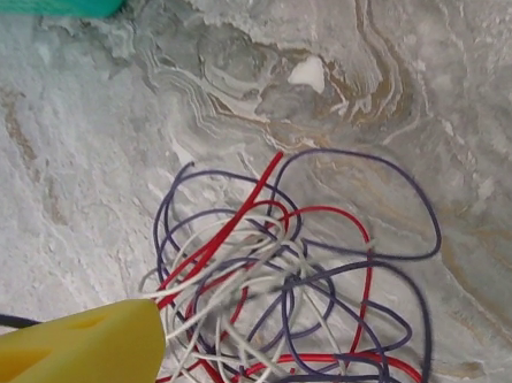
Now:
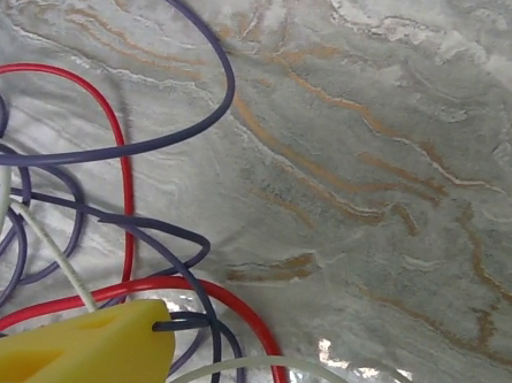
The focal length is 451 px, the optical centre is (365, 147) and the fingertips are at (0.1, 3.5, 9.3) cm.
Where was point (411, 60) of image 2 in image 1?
out of view
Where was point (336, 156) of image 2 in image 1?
[506, 303]
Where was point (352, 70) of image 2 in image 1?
out of view
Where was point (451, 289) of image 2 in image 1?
out of view
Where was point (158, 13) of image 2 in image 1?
[405, 190]
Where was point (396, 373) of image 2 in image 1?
out of view
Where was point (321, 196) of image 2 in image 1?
[493, 326]
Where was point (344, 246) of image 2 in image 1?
[504, 363]
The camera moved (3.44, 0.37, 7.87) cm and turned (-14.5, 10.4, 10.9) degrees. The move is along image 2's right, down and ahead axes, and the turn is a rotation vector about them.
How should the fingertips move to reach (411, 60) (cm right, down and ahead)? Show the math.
Same point in image 1: out of view, so can't triangulate
Depth: about 10.6 cm
Right of the camera = (x - centre x) * depth / focal length = (411 - 365) * 10.6 / 451 = 1.1 cm
Down from the camera = (y - centre y) * depth / focal length = (60 - 147) * 10.6 / 451 = -2.0 cm
Offset = (right, down, depth) - fingertips = (1.1, -2.0, 10.6) - (0.1, 3.5, 9.3) = (1.0, -5.5, 1.3) cm
Between the fingers? no
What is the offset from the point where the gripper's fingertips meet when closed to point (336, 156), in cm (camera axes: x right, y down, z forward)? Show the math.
Same point in image 1: (506, 303)
Lens distortion: small
Without the rotation = (506, 303) rotated by (14.5, -10.4, -10.9) degrees = (430, 161)
Shift in x = 430 - 336 = 94 px
Pixels from centre = 430 - 365 = 65 px
Depth = (focal length * move right - pixels from centre * move ahead) / shift = (451 * 3.44 - 65 * 7.87) / 94 = (1551.44 - 511.55) / 94 = 1039.89 / 94 = 11.1 cm
Right of the camera = (x - centre x) * depth / focal length = (336 - 365) * 11.1 / 451 = -0.7 cm
Down from the camera = (y - centre y) * depth / focal length = (156 - 147) * 11.1 / 451 = 0.2 cm
Offset = (right, down, depth) - fingertips = (-0.7, 0.2, 11.1) - (0.1, 3.5, 9.3) = (-0.8, -3.3, 1.8) cm
Between the fingers? no
